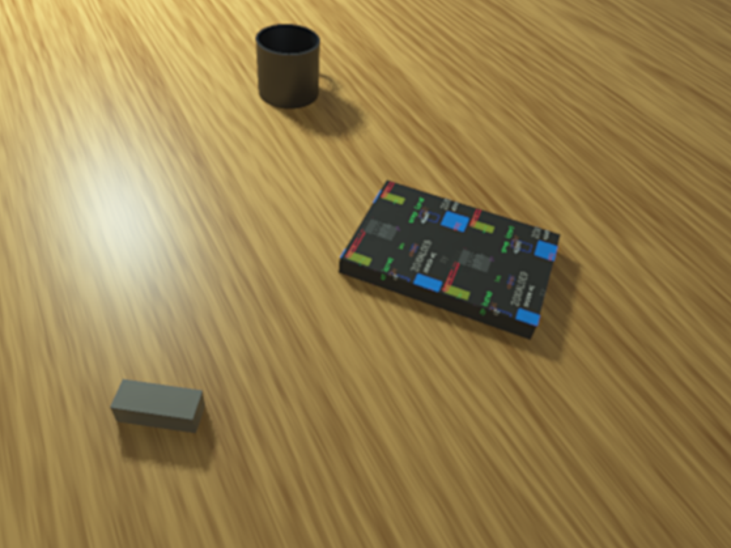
Which is nearest the camera out of the block at (x=158, y=406) and the mug at (x=288, y=71)?
The block is closer.
If I'm looking through this camera, how far away is the book at (x=453, y=258)?
Roughly 66.3 cm.
Find the distance between the spot at pixel (x=610, y=8) and the camera.
Roughly 118.3 cm from the viewpoint.
Can you estimate how far the block at (x=158, y=406) is from the book at (x=453, y=258)?
Close to 33.2 cm.
please estimate depth for the spot at pixel (x=313, y=164)
Its depth is about 78.9 cm.
